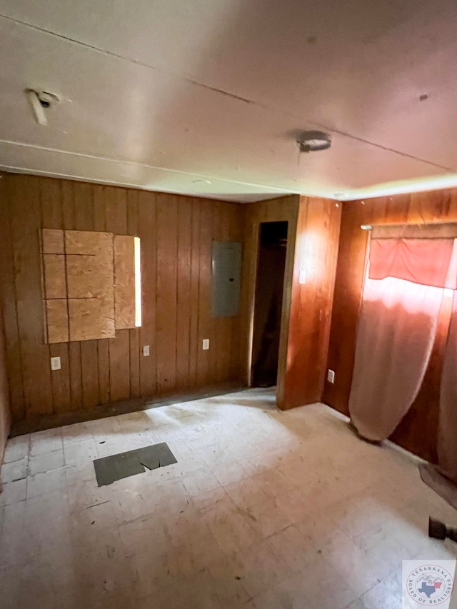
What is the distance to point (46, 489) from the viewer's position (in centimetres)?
210

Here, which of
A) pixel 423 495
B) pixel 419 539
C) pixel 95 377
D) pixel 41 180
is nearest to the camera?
pixel 419 539

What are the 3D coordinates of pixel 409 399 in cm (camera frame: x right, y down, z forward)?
(142, 75, 251)

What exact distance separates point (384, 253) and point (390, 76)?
1.97 metres

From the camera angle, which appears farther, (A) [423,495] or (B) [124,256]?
(B) [124,256]

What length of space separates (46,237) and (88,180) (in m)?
0.60

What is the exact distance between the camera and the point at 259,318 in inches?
152

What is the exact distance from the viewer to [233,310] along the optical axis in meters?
3.84

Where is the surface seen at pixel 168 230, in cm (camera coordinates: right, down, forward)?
(-62, -75, 328)

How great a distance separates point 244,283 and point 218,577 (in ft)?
9.00

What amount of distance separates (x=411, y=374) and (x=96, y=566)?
240 centimetres

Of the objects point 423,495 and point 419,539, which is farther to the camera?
point 423,495

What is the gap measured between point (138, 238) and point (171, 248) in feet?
1.14

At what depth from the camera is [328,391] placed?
342 centimetres

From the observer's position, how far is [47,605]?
1.44 metres

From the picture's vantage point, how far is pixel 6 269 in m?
2.63

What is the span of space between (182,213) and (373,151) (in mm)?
2124

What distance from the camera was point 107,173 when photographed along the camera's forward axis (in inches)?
95.3

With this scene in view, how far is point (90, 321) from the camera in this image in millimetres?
2986

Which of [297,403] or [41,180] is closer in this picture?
[41,180]

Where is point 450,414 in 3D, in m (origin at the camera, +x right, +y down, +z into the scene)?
(1.58, 0.78, 2.27)

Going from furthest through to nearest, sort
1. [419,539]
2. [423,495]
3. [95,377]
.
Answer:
1. [95,377]
2. [423,495]
3. [419,539]

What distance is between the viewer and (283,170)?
2.06 meters
